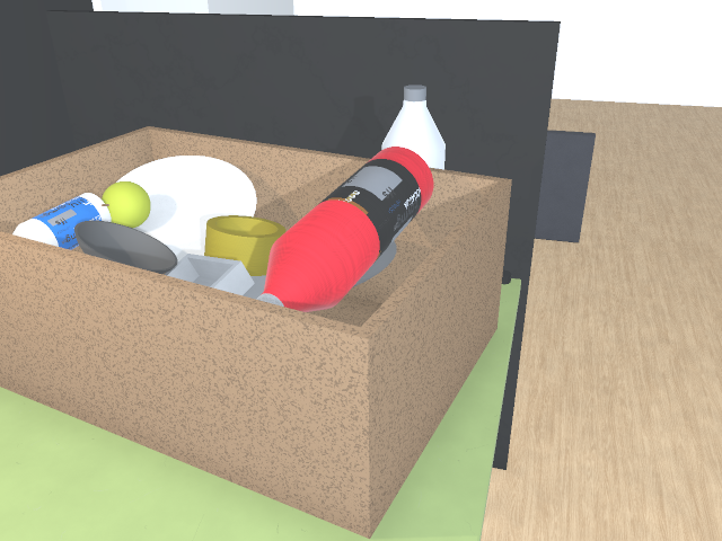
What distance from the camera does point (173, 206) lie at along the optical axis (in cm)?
92.0

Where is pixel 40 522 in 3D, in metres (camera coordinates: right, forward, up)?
(-0.307, 0.626, -0.241)

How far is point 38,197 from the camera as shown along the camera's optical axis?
89.4 centimetres

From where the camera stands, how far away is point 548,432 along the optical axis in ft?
5.534

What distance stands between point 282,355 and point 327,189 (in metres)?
0.426

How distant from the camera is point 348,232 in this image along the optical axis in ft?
2.136

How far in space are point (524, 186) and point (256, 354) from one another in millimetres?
821

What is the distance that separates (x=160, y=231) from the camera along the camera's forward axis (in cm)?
88.9

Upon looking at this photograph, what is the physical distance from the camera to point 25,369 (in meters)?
0.767

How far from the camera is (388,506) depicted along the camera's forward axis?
63.5 cm

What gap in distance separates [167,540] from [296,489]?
4.93 inches

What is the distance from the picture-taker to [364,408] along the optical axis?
0.535 meters

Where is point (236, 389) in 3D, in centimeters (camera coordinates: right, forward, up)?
(-11.5, 60.2, -10.9)

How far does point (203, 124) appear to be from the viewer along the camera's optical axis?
4.534ft

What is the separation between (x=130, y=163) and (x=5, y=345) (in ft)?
1.213

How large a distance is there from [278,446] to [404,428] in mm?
121

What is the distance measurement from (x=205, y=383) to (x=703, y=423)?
1.535 metres

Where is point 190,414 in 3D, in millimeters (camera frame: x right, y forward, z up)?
(-170, 652, -143)
